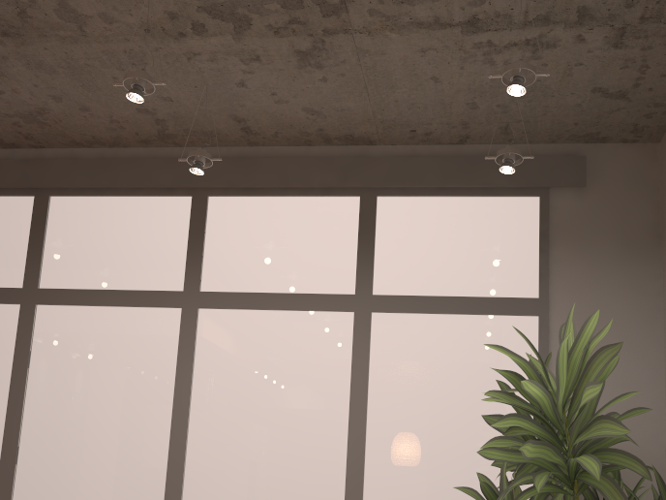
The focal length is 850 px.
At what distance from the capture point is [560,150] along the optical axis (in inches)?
194

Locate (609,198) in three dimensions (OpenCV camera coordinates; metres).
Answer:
(1.54, -0.29, 4.80)

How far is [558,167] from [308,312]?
1.62 metres

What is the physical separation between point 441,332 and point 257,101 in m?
1.60

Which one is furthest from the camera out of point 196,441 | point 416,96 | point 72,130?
point 72,130

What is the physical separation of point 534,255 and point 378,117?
115 cm

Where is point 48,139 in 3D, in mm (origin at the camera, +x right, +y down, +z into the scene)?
(-1736, -673, 5291)

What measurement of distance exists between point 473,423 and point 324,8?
2.27 meters

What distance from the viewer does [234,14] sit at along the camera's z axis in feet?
12.5

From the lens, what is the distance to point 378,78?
4.29 m

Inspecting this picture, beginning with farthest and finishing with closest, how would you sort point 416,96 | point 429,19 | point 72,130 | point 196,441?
point 72,130
point 196,441
point 416,96
point 429,19

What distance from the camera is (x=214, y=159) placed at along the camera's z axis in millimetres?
4346

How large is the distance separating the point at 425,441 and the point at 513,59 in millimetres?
2015

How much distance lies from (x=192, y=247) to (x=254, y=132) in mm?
769

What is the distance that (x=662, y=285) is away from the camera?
15.1ft

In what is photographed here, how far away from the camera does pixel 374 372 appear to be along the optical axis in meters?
4.72

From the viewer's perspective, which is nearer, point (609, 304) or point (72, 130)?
point (609, 304)

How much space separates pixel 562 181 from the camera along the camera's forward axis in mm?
4814

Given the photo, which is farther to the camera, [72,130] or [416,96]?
[72,130]

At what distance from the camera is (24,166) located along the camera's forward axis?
17.6ft

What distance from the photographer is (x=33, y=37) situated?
13.4 feet

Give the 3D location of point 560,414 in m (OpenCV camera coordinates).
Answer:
(0.80, 0.58, 2.97)

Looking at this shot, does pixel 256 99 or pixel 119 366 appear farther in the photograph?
pixel 119 366
